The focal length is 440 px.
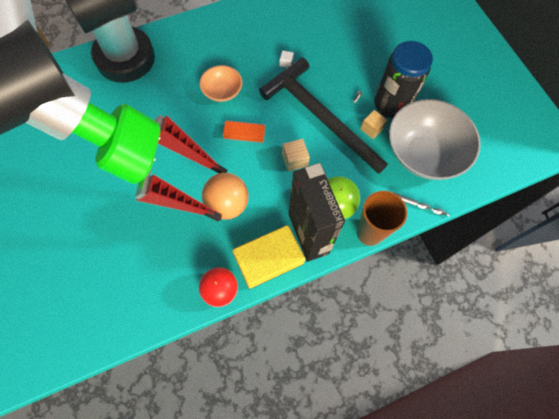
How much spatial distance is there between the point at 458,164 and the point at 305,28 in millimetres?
418

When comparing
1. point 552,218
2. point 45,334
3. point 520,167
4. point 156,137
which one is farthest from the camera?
point 552,218

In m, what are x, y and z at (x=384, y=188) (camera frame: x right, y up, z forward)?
(0.189, 0.038, 0.790)

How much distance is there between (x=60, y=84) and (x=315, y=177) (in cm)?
32.4

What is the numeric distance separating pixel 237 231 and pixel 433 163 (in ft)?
1.24

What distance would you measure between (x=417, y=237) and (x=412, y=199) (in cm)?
92.6

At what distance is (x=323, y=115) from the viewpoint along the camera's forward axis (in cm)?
81.4

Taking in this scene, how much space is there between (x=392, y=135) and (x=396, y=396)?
3.342 feet

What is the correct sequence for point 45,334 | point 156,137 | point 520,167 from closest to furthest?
point 156,137 → point 45,334 → point 520,167

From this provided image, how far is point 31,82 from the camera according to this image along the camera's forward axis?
0.44 meters

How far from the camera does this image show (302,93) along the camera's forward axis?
82.9 cm

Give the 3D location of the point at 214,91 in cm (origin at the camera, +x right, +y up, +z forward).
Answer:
(-12.7, 22.8, 85.1)

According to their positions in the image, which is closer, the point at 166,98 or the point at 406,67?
the point at 406,67

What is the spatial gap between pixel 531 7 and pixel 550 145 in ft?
0.86

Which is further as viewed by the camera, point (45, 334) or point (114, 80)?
point (114, 80)

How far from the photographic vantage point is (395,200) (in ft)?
2.21

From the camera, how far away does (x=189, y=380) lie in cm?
145.4

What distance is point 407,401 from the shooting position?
52.92 inches

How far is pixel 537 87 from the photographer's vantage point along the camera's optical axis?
0.87 m

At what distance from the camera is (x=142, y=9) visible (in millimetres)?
2006

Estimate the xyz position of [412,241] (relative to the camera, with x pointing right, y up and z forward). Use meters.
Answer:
(0.497, -0.119, 1.639)

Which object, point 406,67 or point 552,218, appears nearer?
point 406,67

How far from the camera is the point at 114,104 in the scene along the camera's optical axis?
2.760 feet
